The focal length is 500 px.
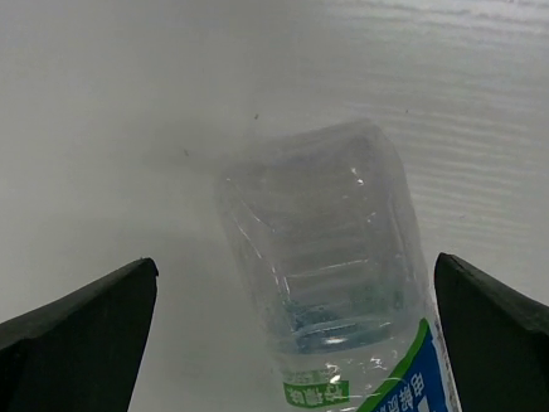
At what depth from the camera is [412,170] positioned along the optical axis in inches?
7.92

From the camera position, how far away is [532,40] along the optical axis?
18.2 cm

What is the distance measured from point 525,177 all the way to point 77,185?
0.190m

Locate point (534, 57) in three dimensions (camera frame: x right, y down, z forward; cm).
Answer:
(10.0, -5.7, 18.3)

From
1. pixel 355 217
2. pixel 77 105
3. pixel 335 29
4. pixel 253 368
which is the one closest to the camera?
pixel 355 217

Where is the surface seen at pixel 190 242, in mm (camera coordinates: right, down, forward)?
(-37, 16, 223)

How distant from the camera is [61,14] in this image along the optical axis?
206 millimetres

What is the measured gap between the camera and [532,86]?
7.33 inches

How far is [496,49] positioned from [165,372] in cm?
20.4

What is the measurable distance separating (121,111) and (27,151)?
0.048 metres

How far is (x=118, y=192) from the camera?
22.2 centimetres

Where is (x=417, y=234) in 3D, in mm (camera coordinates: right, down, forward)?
(60, 12, 206)

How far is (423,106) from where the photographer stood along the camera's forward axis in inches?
7.65

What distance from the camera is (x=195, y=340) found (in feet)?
0.773

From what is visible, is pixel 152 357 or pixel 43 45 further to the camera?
pixel 152 357

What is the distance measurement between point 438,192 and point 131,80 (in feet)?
0.442

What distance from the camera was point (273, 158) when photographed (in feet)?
0.684

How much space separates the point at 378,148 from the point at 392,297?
0.068 meters

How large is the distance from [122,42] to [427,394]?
0.176 metres

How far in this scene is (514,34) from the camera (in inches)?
7.19

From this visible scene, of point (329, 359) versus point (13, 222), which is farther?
point (13, 222)

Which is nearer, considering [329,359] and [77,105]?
[329,359]

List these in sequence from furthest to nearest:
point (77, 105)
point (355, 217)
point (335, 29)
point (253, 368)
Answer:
1. point (253, 368)
2. point (77, 105)
3. point (335, 29)
4. point (355, 217)
